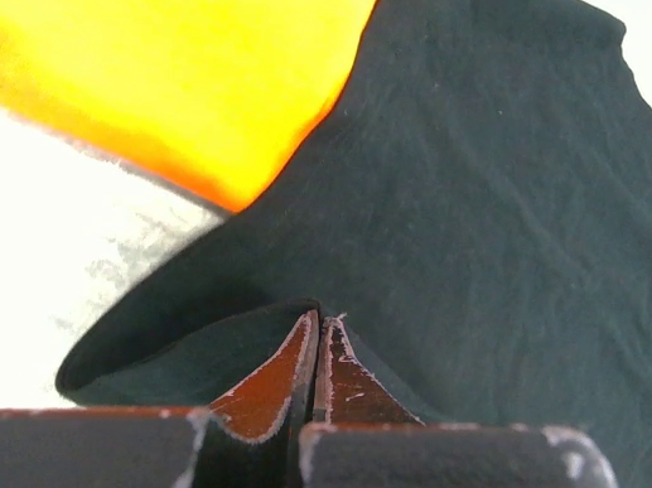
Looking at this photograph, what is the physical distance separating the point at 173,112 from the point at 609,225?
32.6 centimetres

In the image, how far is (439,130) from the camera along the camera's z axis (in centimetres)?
27.7

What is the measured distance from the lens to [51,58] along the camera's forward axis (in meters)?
0.140

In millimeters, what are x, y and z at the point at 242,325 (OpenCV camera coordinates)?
(-39, 38, 229)

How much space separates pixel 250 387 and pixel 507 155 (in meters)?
0.262

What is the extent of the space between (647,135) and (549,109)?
11.2 centimetres

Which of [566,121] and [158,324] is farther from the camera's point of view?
[566,121]

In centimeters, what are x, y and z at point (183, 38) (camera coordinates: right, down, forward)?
(-4.5, -6.5, 16.0)

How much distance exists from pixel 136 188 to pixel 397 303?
0.492 feet

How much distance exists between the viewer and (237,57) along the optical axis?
0.569ft

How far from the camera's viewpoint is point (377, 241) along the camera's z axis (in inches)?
10.56

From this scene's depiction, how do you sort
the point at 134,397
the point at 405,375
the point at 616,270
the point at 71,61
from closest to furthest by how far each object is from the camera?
the point at 71,61
the point at 134,397
the point at 405,375
the point at 616,270

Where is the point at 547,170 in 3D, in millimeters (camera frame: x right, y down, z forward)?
(146, -48, 322)

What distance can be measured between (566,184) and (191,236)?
0.252 m

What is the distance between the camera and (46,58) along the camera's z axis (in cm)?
13.9

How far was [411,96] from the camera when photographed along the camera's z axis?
0.868 ft

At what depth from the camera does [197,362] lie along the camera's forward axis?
0.223 metres

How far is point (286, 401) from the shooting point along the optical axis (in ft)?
0.272

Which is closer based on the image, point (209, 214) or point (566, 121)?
point (209, 214)

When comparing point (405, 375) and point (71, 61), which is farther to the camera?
point (405, 375)

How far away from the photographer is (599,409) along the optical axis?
0.383m

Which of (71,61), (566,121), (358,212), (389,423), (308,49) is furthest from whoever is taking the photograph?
(566,121)

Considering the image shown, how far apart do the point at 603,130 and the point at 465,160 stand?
0.422 ft
